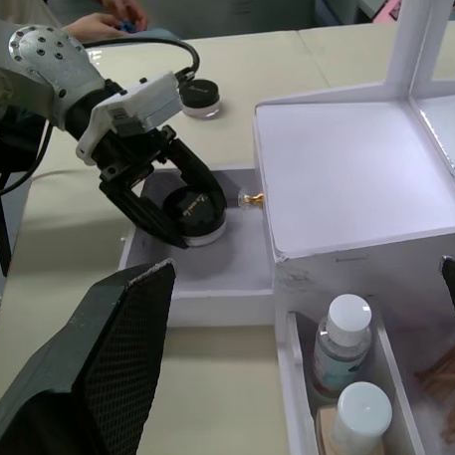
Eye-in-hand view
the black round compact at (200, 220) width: 4 centimeters
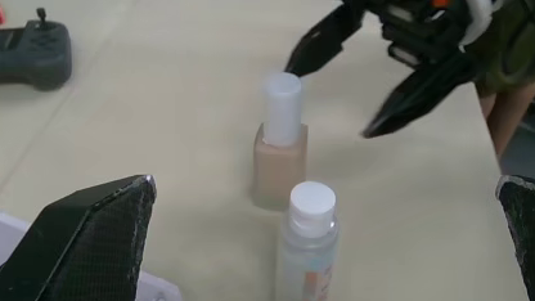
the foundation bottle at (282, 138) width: 4 centimeters
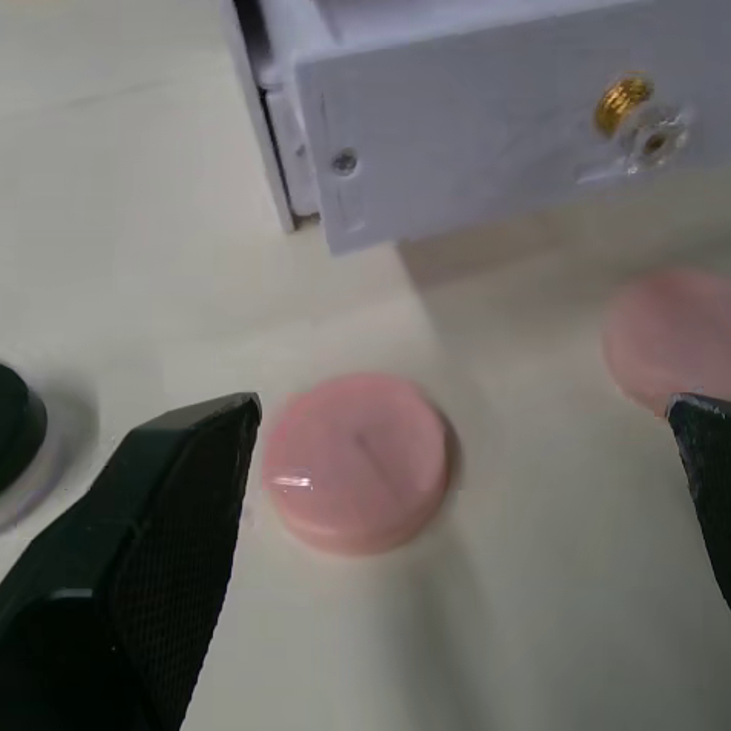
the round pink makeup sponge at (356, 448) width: 5 centimeters
